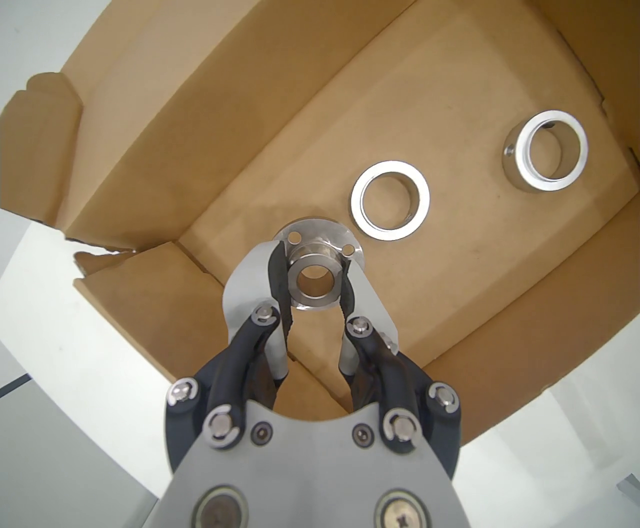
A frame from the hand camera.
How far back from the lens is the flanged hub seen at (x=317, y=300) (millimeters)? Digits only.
134
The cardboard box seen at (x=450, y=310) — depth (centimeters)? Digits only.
17.3
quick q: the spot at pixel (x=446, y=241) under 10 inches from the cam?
Yes
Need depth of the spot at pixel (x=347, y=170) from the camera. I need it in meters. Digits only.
0.161
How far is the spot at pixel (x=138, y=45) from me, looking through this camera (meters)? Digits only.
0.181
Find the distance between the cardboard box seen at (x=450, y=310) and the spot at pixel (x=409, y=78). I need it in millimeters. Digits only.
160
